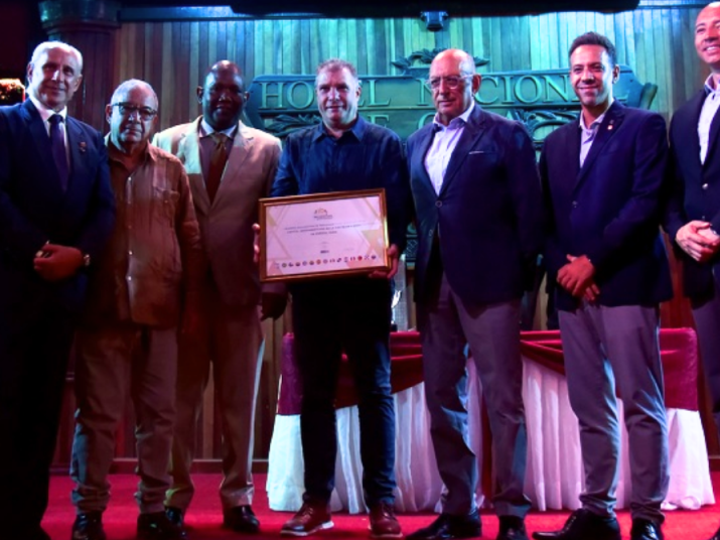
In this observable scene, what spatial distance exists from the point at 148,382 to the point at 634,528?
5.38 feet

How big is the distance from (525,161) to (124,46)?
321cm

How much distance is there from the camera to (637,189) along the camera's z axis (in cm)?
254

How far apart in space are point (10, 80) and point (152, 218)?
2.94 metres

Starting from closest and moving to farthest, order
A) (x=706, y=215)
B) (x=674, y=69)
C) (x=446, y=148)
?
(x=706, y=215) → (x=446, y=148) → (x=674, y=69)

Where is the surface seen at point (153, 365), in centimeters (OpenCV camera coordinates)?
(-70, 33, 288)

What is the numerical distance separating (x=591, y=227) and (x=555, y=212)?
0.19 metres

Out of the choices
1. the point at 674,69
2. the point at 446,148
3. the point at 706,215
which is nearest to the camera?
the point at 706,215

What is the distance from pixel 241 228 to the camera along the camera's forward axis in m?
3.12

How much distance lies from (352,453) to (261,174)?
46.7 inches

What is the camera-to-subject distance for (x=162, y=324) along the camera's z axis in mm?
2873

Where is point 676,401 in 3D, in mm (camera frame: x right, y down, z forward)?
(1294, 538, 3340)

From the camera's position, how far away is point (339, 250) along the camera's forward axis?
9.20 ft

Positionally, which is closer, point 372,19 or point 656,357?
point 656,357

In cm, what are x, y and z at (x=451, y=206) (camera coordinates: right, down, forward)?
(30, -21, 274)

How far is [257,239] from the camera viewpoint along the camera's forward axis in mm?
2946

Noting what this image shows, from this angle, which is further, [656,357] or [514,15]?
[514,15]

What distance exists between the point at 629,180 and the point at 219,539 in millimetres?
1781

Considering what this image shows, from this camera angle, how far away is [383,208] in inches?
109

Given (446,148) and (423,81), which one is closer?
(446,148)

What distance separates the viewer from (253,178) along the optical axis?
317 centimetres

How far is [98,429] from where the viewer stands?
2.77 meters

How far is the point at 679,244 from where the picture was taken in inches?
97.6
